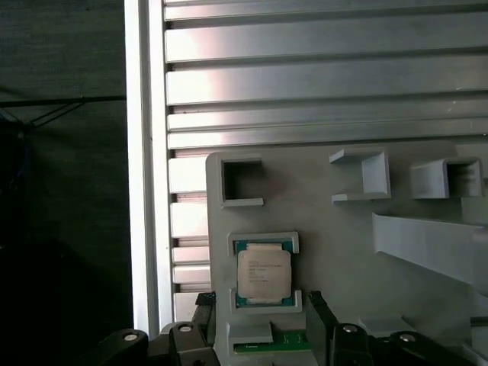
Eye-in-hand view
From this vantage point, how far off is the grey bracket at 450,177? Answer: Along the camera's viewing axis, the grey bracket at 450,177 is 24 cm out.
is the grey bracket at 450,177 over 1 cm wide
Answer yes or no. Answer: Yes.
